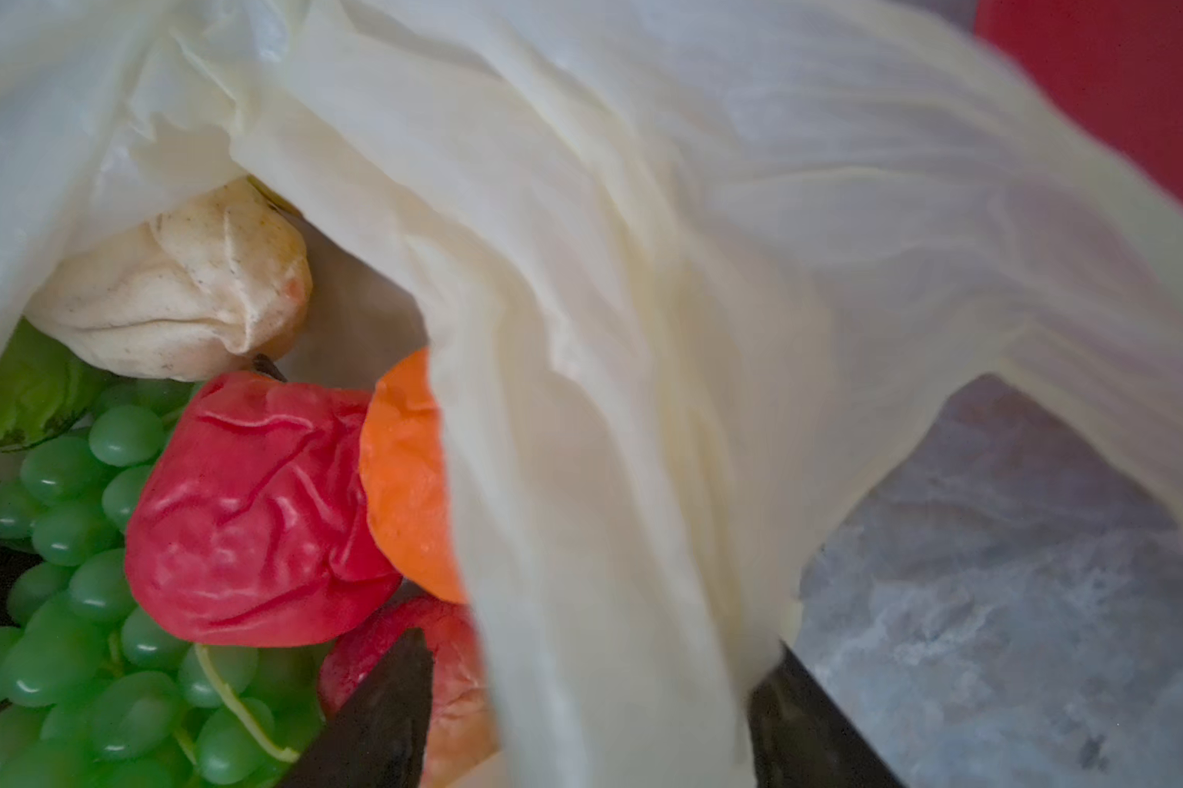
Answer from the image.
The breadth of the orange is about 0.8 inches.
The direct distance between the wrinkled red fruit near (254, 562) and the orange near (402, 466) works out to 1.6 inches.
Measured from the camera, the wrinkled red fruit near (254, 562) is 4.7 inches away.
